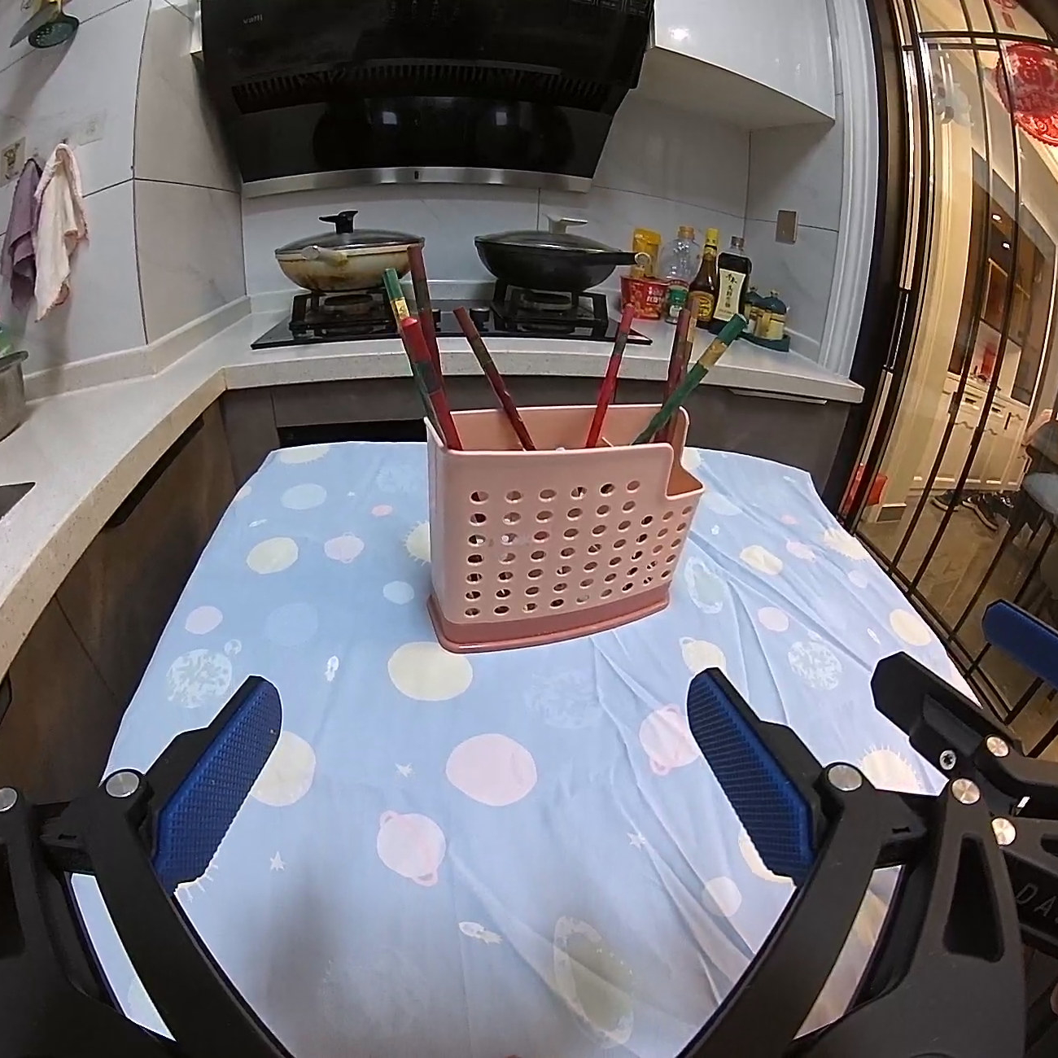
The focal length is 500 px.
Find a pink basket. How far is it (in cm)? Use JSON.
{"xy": [548, 545], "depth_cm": 29.7}
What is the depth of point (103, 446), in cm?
46.5
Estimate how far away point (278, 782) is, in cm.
23.6
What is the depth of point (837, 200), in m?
0.78
